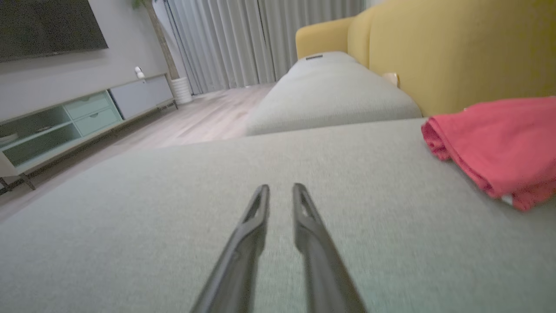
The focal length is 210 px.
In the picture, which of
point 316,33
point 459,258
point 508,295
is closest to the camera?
point 508,295

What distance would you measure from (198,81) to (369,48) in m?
3.43

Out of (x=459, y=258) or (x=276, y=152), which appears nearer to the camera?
(x=459, y=258)

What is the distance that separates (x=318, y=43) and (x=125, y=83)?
87.78 inches

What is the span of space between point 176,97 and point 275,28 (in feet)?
6.21

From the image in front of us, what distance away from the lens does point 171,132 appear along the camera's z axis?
2080mm

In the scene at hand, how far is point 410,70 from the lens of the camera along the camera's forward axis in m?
0.74

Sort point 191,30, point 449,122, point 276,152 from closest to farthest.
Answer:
point 449,122 < point 276,152 < point 191,30

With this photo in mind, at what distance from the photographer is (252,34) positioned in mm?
3442

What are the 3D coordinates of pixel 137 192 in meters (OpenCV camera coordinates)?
(-0.226, 0.031, 0.337)

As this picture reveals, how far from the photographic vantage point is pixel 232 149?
0.42 m

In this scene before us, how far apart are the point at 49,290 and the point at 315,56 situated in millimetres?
2297

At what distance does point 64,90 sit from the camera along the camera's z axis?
1987 millimetres

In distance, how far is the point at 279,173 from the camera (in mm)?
301

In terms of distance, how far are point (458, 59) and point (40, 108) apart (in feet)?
8.30

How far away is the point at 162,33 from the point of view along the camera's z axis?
10.183 ft

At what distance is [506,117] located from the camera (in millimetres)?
223

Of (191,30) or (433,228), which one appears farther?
(191,30)

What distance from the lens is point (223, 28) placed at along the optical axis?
344.2cm

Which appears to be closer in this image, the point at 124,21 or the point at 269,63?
the point at 124,21

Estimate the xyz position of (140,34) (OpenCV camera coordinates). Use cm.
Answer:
(-193.8, -194.1, 290.2)

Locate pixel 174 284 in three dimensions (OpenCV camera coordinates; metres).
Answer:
(-0.096, 0.102, 0.194)

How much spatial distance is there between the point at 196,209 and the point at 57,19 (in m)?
2.92
